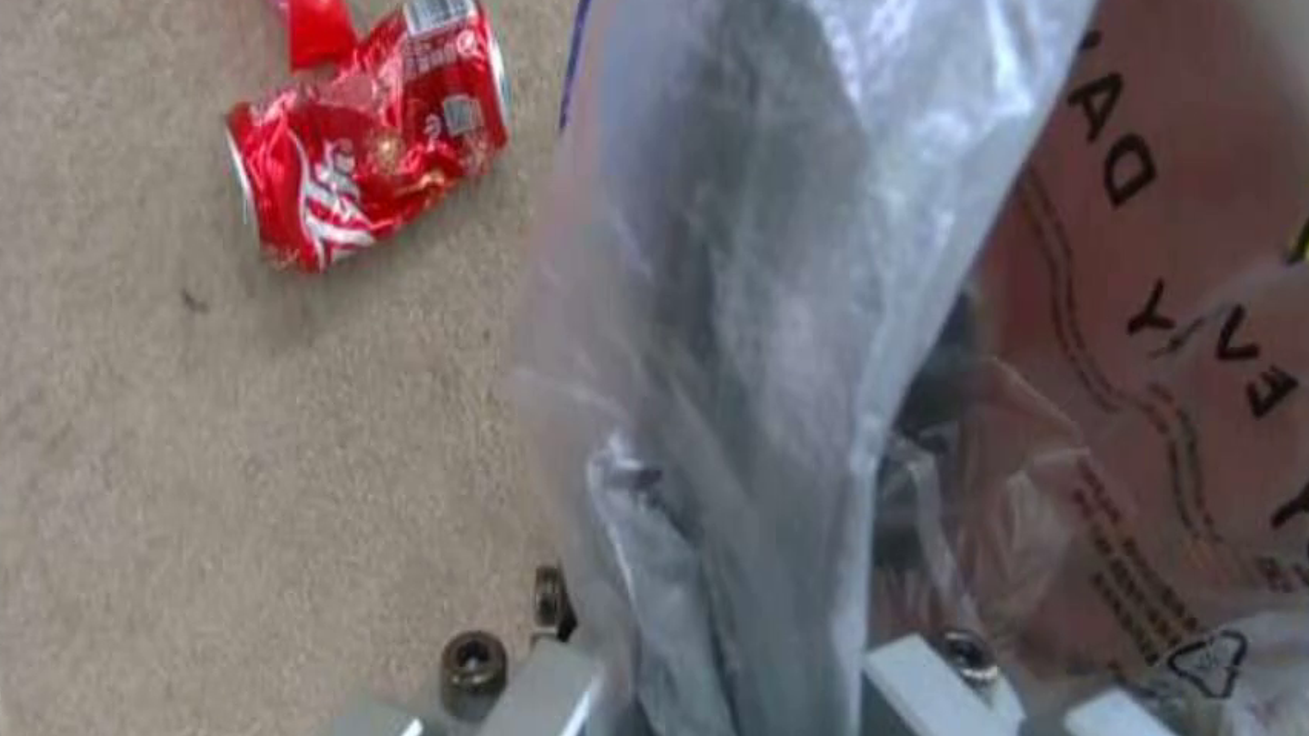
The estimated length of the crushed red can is 129 mm.
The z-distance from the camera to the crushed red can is 350 mm.
